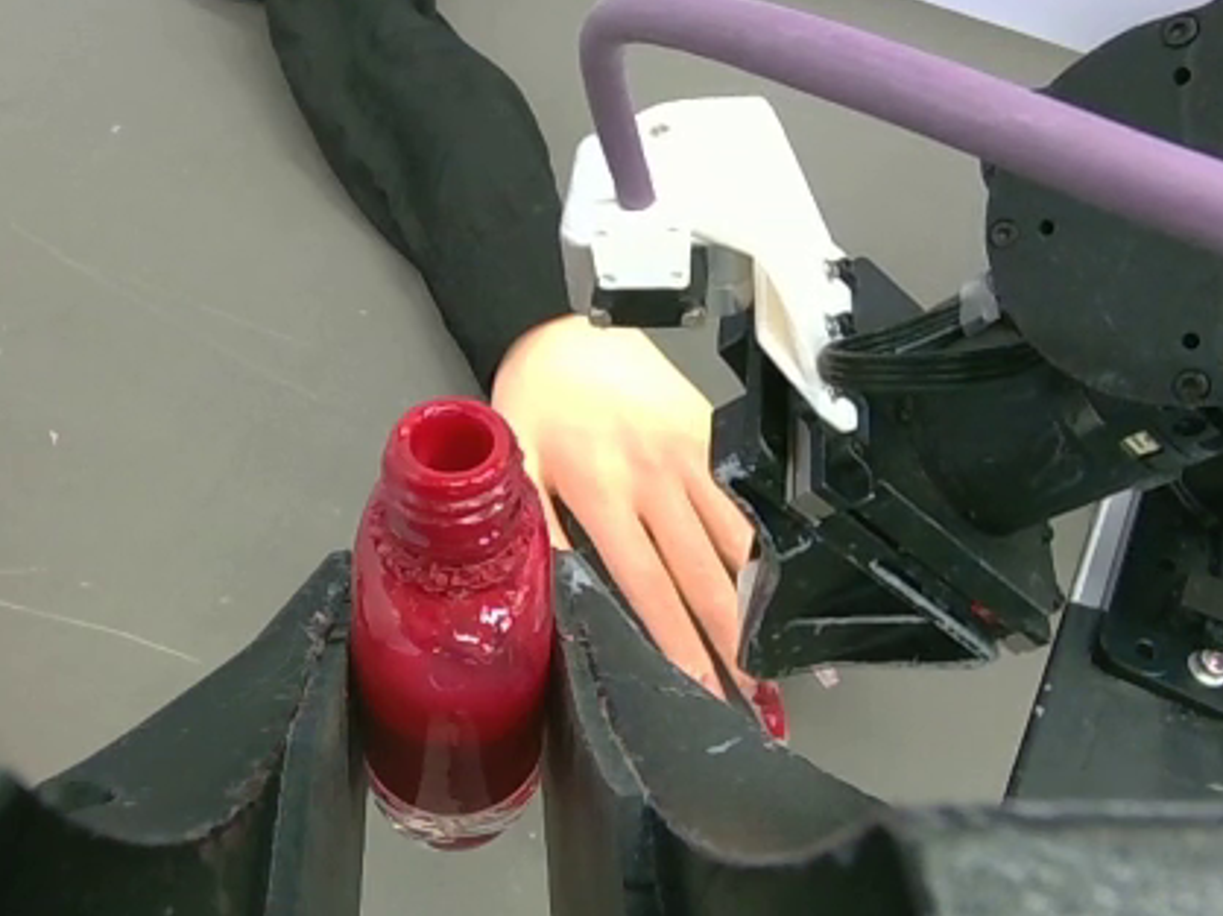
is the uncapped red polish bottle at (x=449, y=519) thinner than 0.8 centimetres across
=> no
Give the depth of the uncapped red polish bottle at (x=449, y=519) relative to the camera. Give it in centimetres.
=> 9.6 centimetres
